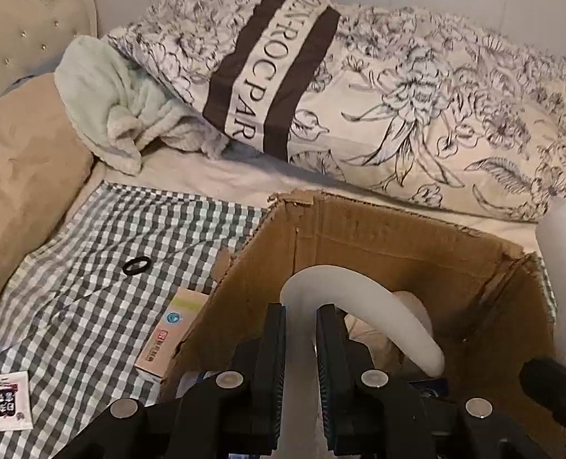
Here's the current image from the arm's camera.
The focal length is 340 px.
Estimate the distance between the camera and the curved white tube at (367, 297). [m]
0.133 m
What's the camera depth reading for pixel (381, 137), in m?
0.444 m
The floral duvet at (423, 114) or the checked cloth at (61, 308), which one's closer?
the checked cloth
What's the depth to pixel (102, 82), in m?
0.507 m
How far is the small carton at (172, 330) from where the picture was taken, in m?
0.313 m
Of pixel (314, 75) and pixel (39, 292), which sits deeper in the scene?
pixel (314, 75)
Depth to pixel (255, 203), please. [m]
0.522 m
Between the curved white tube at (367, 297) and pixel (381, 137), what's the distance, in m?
0.361 m
